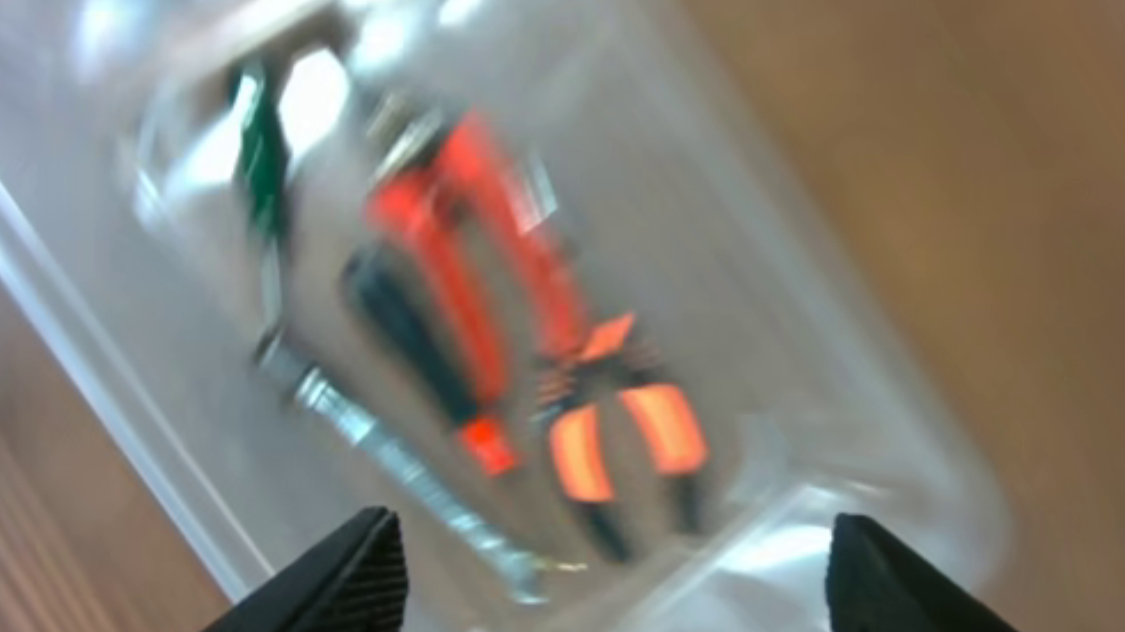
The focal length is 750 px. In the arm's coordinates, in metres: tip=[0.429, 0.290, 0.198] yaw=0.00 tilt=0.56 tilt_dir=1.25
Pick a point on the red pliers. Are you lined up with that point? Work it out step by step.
Red pliers: at (505, 243)
Where the gripper would land: (515, 407)
Error right in the picture ≈ -0.006 m
Error up in the picture ≈ 0.069 m
Picture right, in the arm's axes = (cos(yaw), sin(yaw)) = (cos(0.00), sin(0.00)) = (1.000, 0.000)
Picture up, in the arm's axes = (-sin(yaw), cos(yaw)) = (0.000, 1.000)
Move = error right × picture right + error up × picture up = -0.006 × (1.000, 0.000) + 0.069 × (0.000, 1.000) = (-0.006, 0.069) m
New position = tip + move = (0.429, 0.290) + (-0.006, 0.069) = (0.423, 0.359) m
Length of the move = √((-0.006)² + 0.069²) = 0.069 m
Lined up (within 0.02 m)? 0.069 ≥ 0.02, so no
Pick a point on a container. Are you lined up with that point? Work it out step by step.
Container: at (99, 349)
Where the gripper would land: (515, 407)
Error right in the picture ≈ -0.160 m
Error up in the picture ≈ 0.023 m
Picture right, in the arm's axes = (cos(yaw), sin(yaw)) = (cos(0.00), sin(0.00)) = (1.000, 0.000)
Picture up, in the arm's axes = (-sin(yaw), cos(yaw)) = (0.000, 1.000)
Move = error right × picture right + error up × picture up = -0.160 × (1.000, 0.000) + 0.023 × (0.000, 1.000) = (-0.160, 0.023) m
New position = tip + move = (0.429, 0.290) + (-0.160, 0.023) = (0.269, 0.313) m
Length of the move = √((-0.160)² + 0.023²) = 0.162 m
Lined up (within 0.02 m)? 0.162 ≥ 0.02, so no
